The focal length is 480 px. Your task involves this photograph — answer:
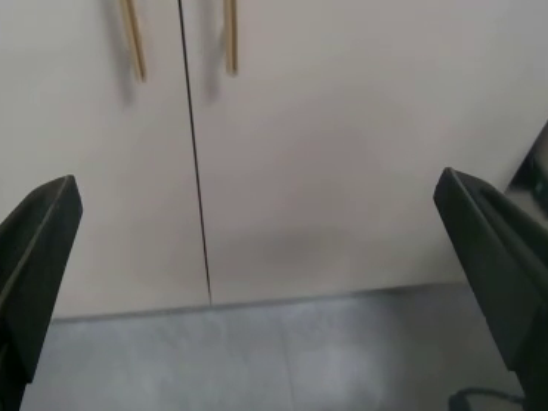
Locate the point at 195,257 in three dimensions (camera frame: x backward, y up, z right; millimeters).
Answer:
(-683, -76, -114)

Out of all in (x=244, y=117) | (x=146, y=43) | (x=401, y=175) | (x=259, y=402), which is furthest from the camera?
(x=259, y=402)

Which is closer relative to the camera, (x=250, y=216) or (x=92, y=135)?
(x=92, y=135)

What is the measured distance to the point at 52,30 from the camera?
0.39 m

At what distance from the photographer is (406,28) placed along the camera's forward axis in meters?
0.46

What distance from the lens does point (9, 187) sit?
516mm

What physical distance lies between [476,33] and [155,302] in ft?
1.90

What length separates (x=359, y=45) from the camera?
1.508ft

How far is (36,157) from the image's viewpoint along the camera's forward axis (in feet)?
1.61

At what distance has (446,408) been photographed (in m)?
0.83

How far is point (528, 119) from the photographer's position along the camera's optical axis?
1.900 feet

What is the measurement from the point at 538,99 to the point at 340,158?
22.5 centimetres

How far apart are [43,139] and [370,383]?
676 mm

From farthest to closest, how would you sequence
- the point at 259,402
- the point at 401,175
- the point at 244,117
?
the point at 259,402
the point at 401,175
the point at 244,117

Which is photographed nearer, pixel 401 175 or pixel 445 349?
pixel 401 175

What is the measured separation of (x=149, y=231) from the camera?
619mm

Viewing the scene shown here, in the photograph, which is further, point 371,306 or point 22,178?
point 371,306

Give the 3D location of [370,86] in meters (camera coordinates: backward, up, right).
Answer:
(-0.501, 0.122, 0.097)

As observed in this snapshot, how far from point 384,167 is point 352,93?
131mm

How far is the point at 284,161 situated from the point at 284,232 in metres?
0.14

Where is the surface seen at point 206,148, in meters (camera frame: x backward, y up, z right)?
(-0.526, 0.063, -0.076)

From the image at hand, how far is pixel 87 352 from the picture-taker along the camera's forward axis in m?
0.86

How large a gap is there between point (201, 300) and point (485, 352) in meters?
0.53
